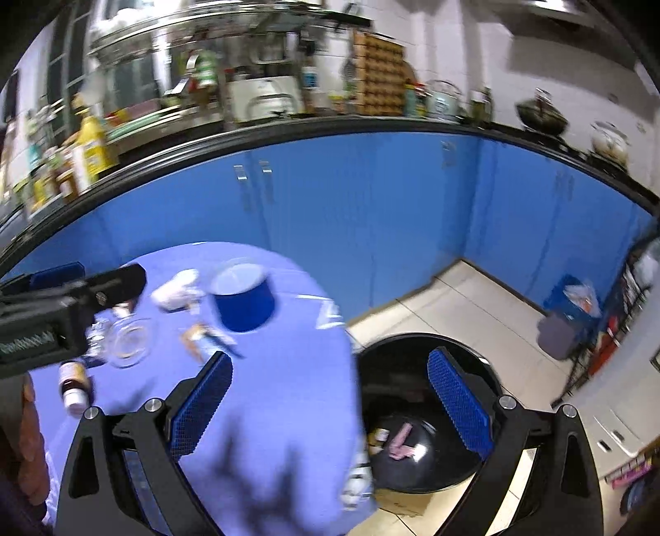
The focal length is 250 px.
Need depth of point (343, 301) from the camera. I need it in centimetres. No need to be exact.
Around 94 centimetres.
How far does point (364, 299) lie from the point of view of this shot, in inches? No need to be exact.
It's 39 inches away.
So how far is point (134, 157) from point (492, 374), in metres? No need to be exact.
Just about 1.21 metres.
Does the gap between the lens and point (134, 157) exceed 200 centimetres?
nope
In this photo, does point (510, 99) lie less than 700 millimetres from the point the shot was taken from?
nope
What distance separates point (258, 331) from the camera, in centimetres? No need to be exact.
Depth: 27 centimetres.
